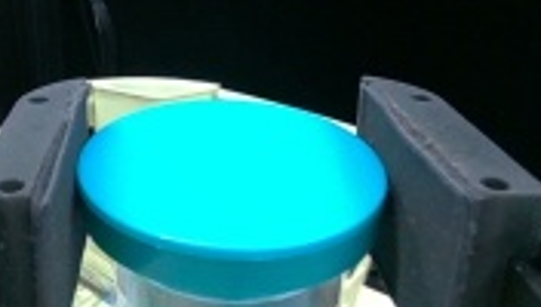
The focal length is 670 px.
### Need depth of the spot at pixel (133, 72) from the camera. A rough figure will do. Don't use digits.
One thousand three hundred sixty-eight millimetres

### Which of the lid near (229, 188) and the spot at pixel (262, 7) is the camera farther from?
The spot at pixel (262, 7)

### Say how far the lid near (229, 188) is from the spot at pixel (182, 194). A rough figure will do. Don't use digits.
Six millimetres

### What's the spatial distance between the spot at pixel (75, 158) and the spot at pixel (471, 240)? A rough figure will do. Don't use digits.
Forty-nine millimetres

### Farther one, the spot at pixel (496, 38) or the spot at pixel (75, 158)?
The spot at pixel (496, 38)

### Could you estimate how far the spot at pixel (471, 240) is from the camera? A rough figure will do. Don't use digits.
Seventy-six millimetres

